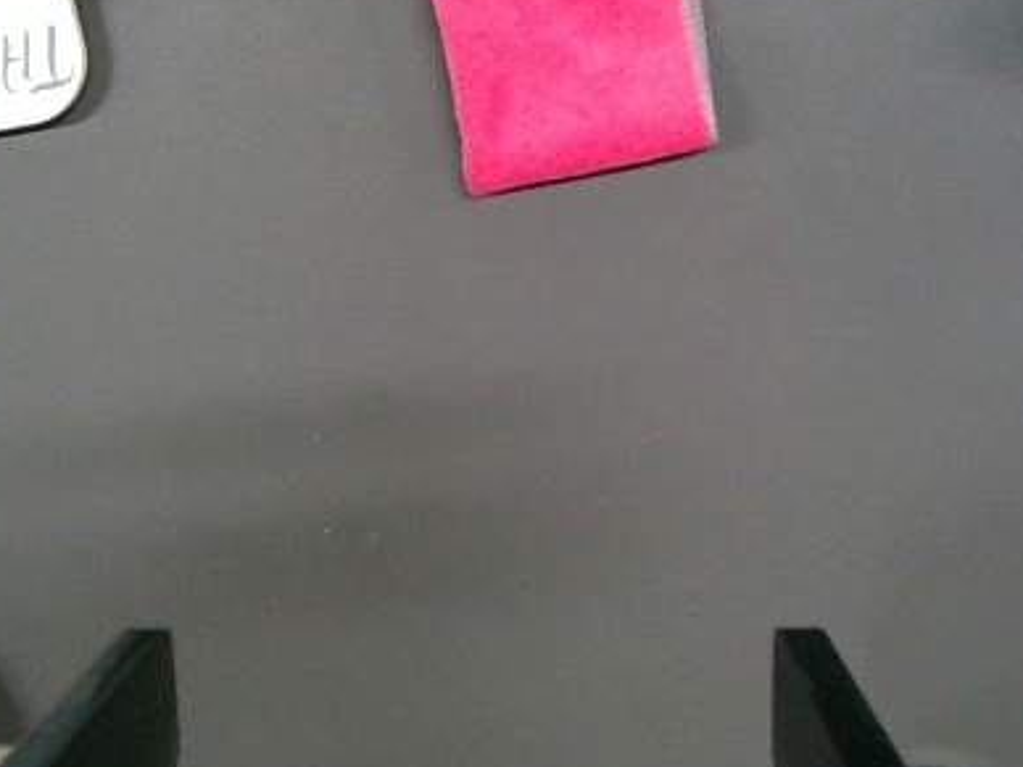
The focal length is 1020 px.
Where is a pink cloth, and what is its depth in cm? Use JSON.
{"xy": [576, 48], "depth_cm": 46.8}
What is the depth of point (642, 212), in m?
0.499
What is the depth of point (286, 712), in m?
0.575
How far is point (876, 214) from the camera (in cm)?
48.9
